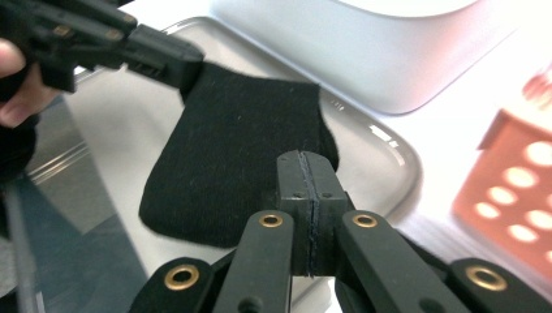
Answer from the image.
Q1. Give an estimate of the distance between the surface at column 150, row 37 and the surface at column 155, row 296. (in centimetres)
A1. Around 15.3 cm, point to point.

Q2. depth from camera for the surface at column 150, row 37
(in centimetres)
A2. I'd estimate 16.0 cm.

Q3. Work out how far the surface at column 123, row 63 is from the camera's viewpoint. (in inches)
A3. Close to 6.1 in.

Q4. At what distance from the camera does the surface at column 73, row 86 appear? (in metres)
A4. Maybe 0.158 m.

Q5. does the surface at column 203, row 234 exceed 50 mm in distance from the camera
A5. yes

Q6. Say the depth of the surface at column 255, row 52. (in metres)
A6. Around 0.272 m.

